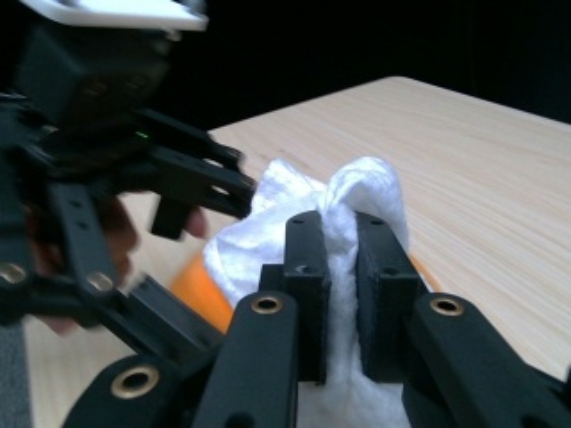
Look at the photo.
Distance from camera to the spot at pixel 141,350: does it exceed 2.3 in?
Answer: yes
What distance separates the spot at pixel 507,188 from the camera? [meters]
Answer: 0.371 m
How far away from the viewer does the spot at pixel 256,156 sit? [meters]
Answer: 0.466 m
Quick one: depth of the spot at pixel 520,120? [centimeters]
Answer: 49.4 cm
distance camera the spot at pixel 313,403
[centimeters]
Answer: 7.9 cm
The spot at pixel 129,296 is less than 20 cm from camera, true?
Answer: yes
